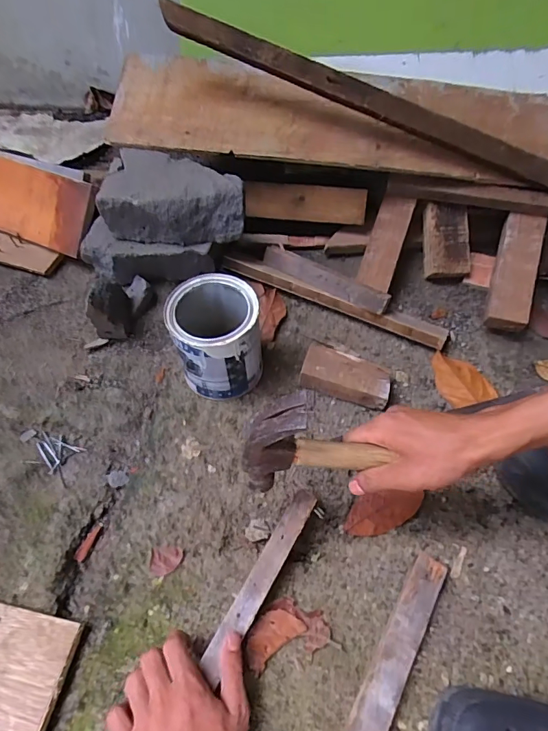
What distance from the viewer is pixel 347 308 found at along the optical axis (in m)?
0.645

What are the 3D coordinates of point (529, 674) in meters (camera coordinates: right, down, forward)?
(0.254, 0.306, 0.438)

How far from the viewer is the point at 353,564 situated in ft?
1.604

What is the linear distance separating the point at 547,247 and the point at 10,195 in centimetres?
84.2

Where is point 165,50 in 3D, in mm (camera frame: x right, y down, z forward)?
(-197, -571, 801)

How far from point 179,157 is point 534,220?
529 mm

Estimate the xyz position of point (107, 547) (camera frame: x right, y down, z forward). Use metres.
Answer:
(-0.190, 0.208, 0.505)

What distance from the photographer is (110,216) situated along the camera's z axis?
606mm

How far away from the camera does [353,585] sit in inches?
18.80

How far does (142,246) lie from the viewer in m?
0.633

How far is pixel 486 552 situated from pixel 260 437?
0.326 metres

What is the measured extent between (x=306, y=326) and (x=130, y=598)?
415mm

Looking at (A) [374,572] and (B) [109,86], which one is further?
(B) [109,86]

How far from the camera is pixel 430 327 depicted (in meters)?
0.642

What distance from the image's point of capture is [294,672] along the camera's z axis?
16.99 inches

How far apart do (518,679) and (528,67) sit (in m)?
0.850

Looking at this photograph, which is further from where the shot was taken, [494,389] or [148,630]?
[494,389]

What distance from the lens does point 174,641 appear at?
0.394 m

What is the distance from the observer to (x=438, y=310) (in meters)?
0.689

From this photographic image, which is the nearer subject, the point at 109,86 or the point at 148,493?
the point at 148,493

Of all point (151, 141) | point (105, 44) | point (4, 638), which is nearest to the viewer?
point (4, 638)

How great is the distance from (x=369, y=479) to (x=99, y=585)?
0.322m

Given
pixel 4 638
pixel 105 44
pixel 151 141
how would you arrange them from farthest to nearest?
pixel 105 44
pixel 151 141
pixel 4 638
